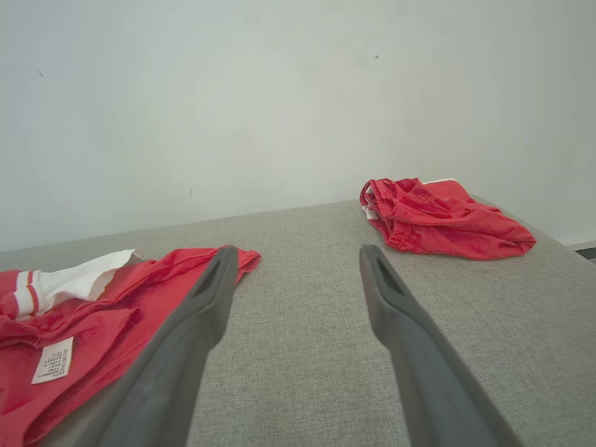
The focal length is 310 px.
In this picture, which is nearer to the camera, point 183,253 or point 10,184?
point 183,253

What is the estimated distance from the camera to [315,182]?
0.628m

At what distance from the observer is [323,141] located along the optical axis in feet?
1.967

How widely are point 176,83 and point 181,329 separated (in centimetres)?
56.9

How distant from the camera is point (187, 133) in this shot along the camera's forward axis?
57.5cm

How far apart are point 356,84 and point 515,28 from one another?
31.2cm

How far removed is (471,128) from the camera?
611 mm

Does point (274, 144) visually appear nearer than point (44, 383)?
No

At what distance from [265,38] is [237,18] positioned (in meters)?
0.052

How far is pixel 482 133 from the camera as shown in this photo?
0.615 metres

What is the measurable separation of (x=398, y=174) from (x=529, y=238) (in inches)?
13.82

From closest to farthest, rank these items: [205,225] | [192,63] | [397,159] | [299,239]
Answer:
[299,239], [205,225], [192,63], [397,159]

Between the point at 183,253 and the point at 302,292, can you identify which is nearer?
the point at 302,292

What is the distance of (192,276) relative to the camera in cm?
30.8

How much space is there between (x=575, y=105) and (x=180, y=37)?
2.559ft

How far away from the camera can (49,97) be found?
21.11 inches

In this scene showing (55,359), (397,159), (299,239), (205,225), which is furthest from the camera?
(397,159)

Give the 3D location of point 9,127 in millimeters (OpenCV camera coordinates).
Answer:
(-510, -170, 548)

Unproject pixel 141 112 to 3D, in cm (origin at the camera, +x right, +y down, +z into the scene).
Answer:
(-27.5, -19.6, 55.6)

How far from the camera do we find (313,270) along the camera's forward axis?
31.1 cm

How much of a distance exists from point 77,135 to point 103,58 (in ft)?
0.467

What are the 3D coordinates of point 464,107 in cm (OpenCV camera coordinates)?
(32.8, -22.9, 59.4)

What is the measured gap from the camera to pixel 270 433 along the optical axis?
177 millimetres
